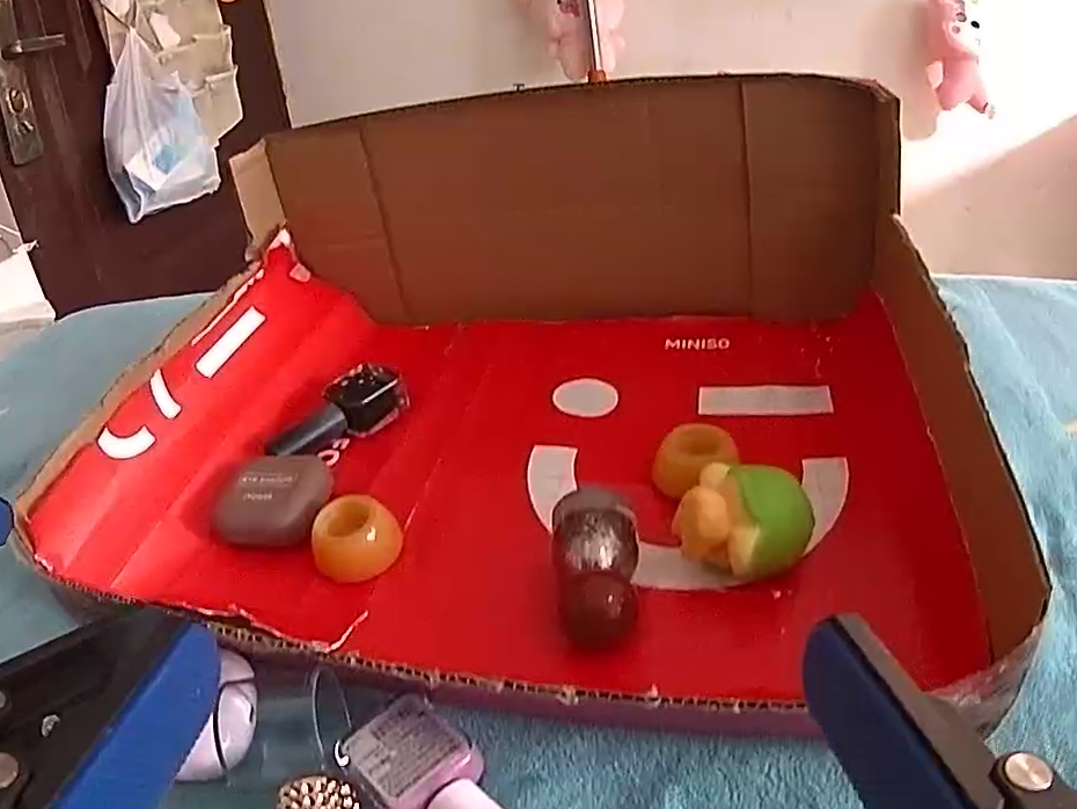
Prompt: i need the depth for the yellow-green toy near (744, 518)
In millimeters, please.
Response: 223 mm

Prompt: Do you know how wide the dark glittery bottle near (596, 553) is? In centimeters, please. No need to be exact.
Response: 3 cm

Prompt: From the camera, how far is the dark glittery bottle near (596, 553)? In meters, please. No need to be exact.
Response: 0.23 m

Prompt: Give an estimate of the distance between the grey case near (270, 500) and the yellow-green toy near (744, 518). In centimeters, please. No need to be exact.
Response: 19 cm

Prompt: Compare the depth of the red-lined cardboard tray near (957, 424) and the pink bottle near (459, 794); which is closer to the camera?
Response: the pink bottle

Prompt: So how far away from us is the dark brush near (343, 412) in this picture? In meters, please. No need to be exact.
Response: 0.35 m

